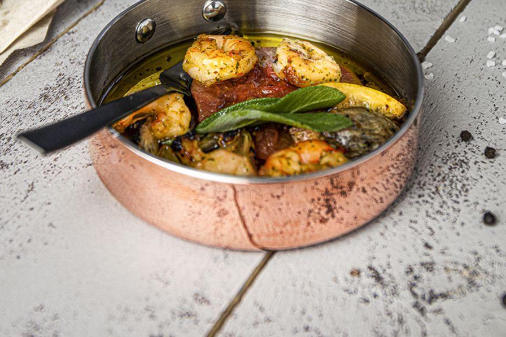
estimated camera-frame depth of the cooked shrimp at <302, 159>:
16.3 inches
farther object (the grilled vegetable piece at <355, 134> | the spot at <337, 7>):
the spot at <337, 7>
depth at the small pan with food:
18.4 inches
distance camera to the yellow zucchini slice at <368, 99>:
17.9 inches
